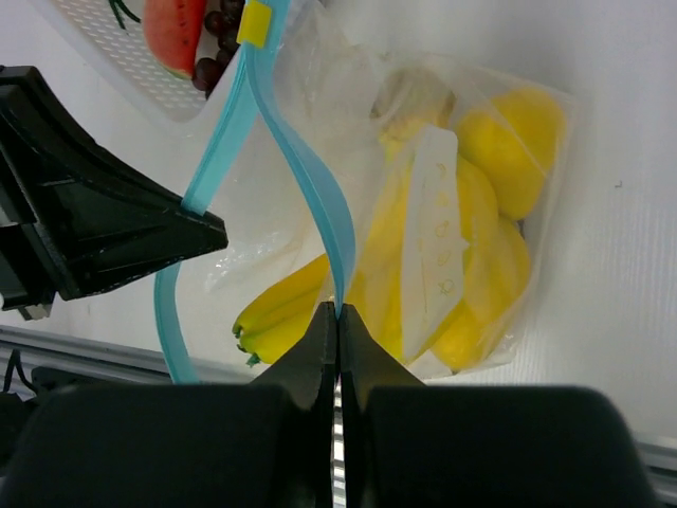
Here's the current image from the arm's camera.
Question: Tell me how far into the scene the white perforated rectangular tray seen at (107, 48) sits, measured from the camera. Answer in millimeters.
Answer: about 350 mm

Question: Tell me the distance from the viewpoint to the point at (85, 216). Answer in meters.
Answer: about 0.199 m

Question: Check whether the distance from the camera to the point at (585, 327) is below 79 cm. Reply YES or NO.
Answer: YES

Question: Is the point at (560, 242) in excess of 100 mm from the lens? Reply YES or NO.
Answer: YES

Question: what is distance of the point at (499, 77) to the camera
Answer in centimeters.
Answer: about 31.8 cm

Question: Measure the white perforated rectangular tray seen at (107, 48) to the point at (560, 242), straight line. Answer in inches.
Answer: about 16.0 in

